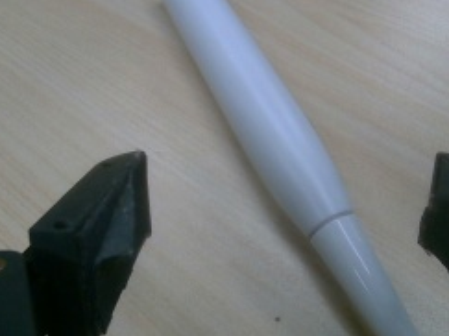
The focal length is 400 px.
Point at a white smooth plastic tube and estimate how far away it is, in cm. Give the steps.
Location: (276, 135)
Edges: (263, 180), (321, 144)
Size in the image = √((321 − 263)² + (180 − 144)²) = 68 px
True size ≈ 2.3 cm
Distance = focal length × true size / size in the image = 400 × 2.3 / 68 = 13.5 cm
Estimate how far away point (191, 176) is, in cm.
15.0
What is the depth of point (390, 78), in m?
0.173
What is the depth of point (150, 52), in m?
0.186
